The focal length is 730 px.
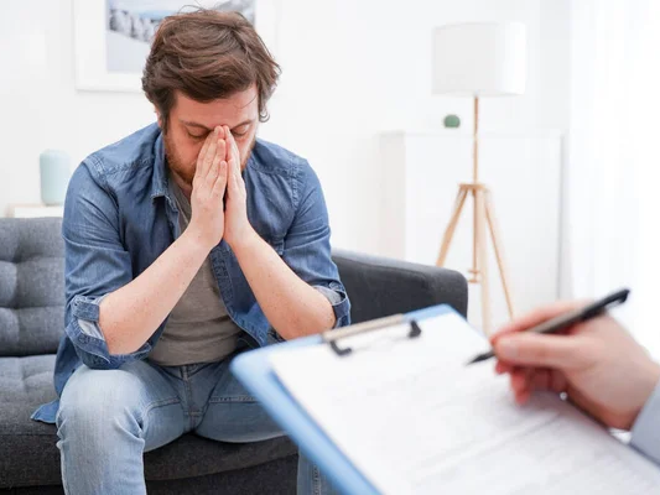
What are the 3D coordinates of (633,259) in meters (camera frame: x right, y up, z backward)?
(1.35, -0.05, -3.27)

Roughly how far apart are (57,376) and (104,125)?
177 centimetres

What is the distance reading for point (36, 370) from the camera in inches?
74.0

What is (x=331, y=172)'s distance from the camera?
3391mm

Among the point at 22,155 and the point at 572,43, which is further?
the point at 572,43

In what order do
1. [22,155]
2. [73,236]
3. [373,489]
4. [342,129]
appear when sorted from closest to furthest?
1. [373,489]
2. [73,236]
3. [22,155]
4. [342,129]

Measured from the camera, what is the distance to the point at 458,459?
596 mm

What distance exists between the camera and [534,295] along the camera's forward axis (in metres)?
3.73

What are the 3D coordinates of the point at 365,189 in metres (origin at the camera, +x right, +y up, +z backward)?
(0.17, 0.27, -3.46)

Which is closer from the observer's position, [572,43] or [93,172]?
[93,172]

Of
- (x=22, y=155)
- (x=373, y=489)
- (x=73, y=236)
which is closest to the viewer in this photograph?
(x=373, y=489)

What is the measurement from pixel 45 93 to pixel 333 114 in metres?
1.24

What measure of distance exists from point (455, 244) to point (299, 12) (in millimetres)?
1279

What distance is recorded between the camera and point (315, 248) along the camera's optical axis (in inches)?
56.2

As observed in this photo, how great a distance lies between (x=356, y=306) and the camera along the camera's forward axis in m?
1.97

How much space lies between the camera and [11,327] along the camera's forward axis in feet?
6.72

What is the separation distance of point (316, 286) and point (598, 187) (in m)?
2.44

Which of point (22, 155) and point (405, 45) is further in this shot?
point (405, 45)

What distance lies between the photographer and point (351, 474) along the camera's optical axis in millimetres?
559

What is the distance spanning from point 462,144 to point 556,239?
75 centimetres

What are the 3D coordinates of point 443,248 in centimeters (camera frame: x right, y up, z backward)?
(48, 0, -312)

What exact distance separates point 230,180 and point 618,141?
8.34ft

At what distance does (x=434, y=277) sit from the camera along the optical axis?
175cm
